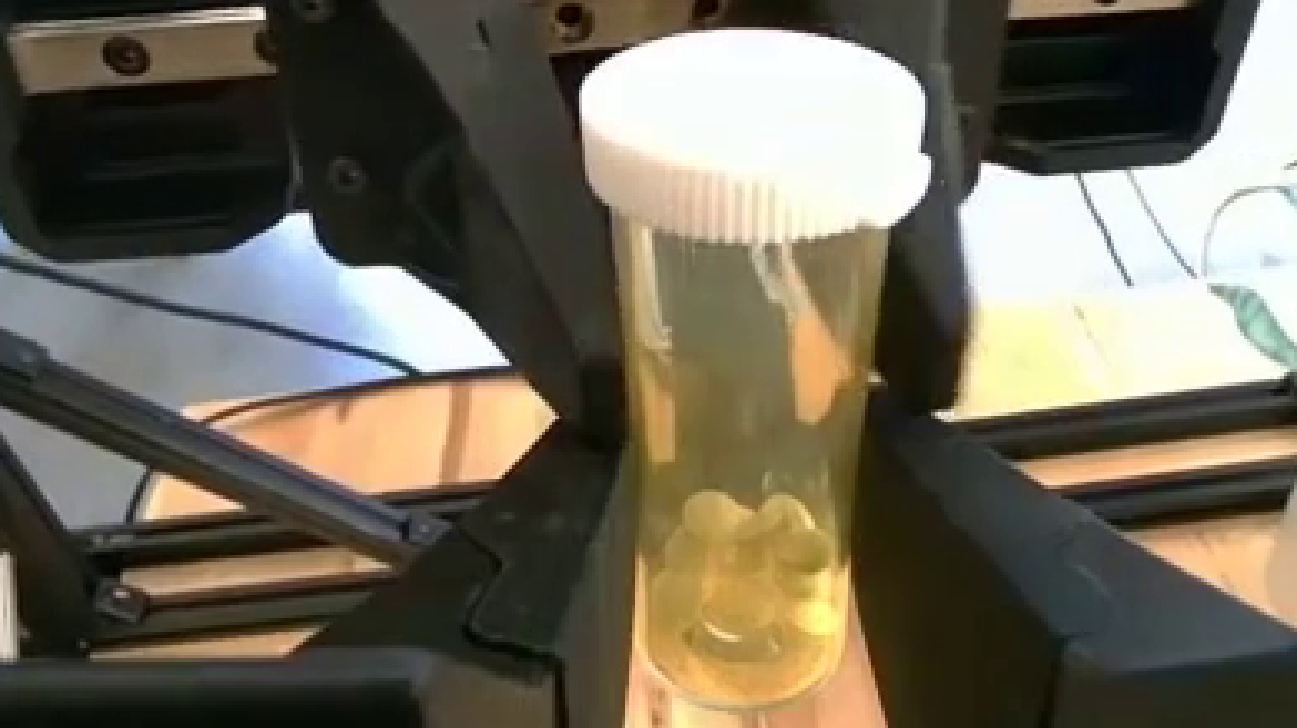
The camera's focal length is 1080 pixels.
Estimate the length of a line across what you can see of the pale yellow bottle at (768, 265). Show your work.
True size ≈ 6.6 cm
Edge pixels: (743, 30), (815, 685)
Apparent size = √((815 − 743)² + (685 − 30)²) = 659 px
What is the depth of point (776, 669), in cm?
10.7
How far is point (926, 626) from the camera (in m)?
0.080
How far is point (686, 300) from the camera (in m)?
0.085
